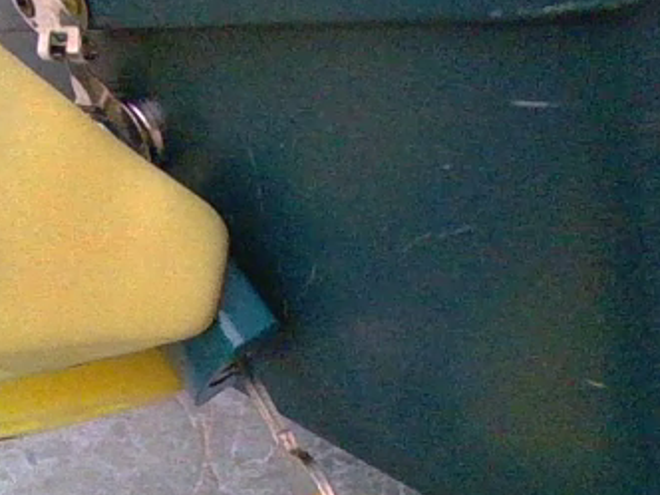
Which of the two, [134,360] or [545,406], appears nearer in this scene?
[545,406]

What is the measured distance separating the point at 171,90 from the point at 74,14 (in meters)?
0.01

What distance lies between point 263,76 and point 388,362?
0.110ft

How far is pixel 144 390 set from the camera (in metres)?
0.11

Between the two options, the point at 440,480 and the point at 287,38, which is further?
the point at 440,480

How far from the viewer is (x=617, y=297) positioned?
58 millimetres

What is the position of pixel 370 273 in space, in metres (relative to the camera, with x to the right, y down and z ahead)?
(0.004, 0.003, 0.079)

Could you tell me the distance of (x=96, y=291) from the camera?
0.08 m

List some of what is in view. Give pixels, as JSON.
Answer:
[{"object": "thin key", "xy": [287, 442]}]

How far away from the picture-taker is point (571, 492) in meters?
0.07

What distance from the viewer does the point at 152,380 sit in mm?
110

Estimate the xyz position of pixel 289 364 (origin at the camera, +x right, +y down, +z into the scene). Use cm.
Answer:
(-0.6, 1.6, 10.8)

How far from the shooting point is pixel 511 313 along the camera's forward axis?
66 mm

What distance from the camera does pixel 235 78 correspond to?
0.08 meters

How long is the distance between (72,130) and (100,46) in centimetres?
2.4

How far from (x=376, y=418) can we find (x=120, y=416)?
0.16 m

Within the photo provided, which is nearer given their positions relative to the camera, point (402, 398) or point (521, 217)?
point (521, 217)

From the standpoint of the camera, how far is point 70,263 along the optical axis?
80 millimetres
